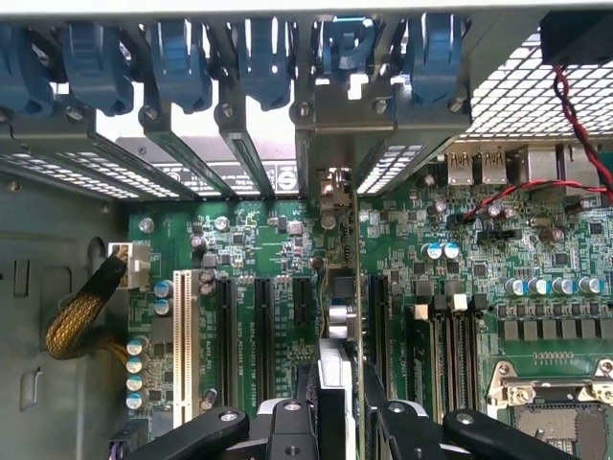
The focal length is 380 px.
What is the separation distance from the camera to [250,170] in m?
0.148

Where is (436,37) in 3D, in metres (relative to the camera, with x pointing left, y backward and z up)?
(-0.030, -0.085, 0.045)

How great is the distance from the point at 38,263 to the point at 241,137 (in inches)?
4.14

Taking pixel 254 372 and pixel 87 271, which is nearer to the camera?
pixel 87 271

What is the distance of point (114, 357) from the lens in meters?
0.201

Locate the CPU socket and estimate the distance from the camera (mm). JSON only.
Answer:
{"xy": [560, 406], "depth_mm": 200}

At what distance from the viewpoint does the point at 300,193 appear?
20.0cm

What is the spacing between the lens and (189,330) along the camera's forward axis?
7.60 inches

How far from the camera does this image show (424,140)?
0.111 m

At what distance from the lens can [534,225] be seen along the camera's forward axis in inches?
8.22

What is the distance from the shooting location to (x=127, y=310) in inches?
8.13

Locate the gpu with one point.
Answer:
(337, 287)

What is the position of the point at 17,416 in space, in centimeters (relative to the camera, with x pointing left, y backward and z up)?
(10.5, -13.7, -6.7)

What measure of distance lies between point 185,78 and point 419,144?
69 millimetres

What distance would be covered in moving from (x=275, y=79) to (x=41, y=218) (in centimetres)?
12.1

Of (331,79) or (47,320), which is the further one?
(47,320)

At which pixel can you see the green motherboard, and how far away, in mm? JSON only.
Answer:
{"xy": [536, 240], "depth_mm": 209}

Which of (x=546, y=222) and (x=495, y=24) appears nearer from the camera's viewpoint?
(x=495, y=24)

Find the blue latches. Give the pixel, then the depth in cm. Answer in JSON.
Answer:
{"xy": [348, 43], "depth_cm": 9.1}

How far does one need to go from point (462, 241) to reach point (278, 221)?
0.103 m

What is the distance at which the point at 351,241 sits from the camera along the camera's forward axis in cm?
20.8
